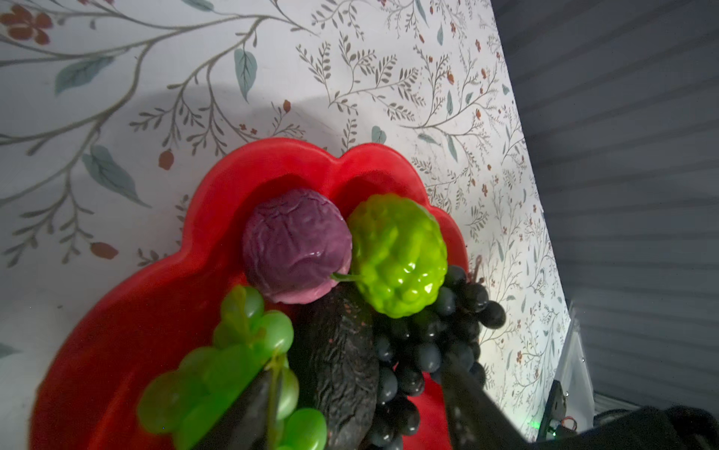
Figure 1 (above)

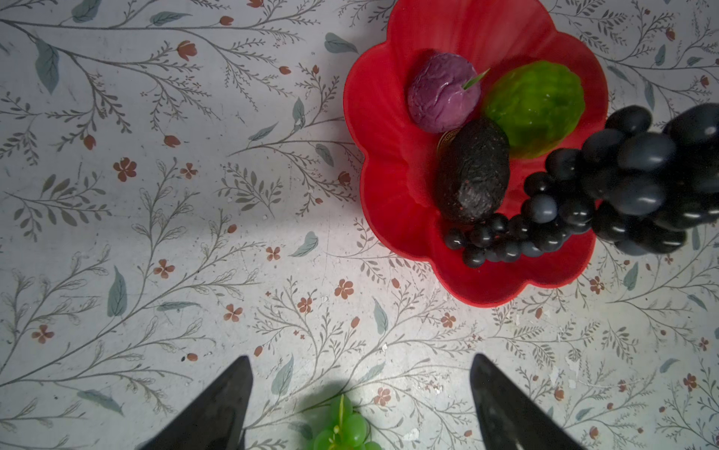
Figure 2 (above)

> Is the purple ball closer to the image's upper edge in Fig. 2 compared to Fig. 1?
yes
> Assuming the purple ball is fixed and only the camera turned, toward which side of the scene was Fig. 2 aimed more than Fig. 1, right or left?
left
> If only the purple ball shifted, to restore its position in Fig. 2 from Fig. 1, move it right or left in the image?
right
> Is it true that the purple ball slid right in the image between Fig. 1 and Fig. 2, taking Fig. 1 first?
yes
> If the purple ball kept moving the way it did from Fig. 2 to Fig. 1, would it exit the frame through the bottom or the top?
the bottom
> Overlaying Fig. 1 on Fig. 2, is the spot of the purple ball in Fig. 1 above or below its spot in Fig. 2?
below
